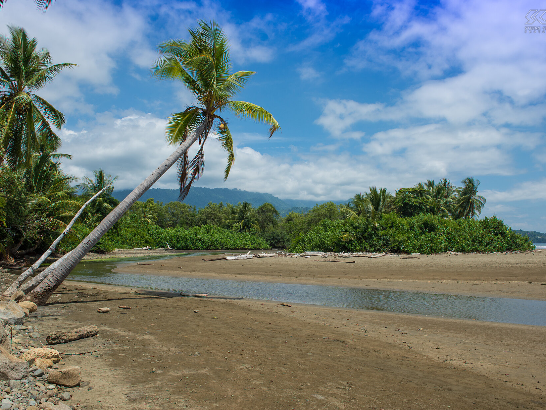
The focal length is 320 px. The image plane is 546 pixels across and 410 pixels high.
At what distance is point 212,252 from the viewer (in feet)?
148

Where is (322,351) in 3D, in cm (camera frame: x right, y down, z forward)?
(86, 252, 546)

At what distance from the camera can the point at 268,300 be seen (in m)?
11.3

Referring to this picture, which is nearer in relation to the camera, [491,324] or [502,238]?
[491,324]

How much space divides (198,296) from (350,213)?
28091 mm

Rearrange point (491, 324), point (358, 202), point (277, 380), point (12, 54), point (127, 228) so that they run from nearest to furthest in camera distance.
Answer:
point (277, 380) < point (491, 324) < point (12, 54) < point (358, 202) < point (127, 228)

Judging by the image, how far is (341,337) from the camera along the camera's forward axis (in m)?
6.42

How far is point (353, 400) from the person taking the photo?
3.71 m

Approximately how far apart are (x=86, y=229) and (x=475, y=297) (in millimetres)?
37643

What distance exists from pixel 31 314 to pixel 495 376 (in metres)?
8.98

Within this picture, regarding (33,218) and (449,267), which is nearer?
(449,267)

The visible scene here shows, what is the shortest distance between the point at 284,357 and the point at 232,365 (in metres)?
0.91

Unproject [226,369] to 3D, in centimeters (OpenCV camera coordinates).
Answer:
(-65, 229, 444)

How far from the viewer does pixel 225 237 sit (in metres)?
50.3

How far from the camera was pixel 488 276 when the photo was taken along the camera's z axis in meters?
15.5

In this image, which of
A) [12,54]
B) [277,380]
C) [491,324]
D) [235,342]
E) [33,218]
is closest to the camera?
[277,380]

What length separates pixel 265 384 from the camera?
13.2 feet

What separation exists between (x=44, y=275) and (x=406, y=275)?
15517 mm

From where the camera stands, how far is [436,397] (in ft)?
13.0

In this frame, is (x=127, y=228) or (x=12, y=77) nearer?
(x=12, y=77)

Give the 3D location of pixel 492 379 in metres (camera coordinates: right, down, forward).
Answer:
(3.24, 2.58, 4.68)

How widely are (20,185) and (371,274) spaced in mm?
24373

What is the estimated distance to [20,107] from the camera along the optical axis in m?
15.7
